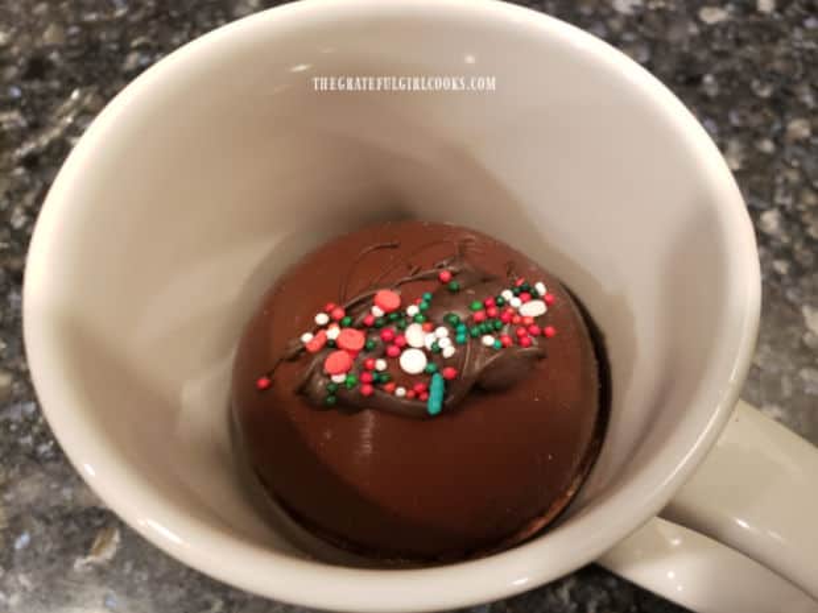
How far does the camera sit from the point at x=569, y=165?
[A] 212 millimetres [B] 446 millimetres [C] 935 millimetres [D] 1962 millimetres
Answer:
[A] 212 millimetres
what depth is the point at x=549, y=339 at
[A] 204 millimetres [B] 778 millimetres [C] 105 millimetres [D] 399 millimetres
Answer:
[A] 204 millimetres
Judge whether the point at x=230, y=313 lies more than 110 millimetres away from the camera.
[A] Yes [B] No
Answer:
[A] Yes
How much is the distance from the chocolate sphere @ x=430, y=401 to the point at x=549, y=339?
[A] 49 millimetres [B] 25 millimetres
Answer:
[B] 25 millimetres
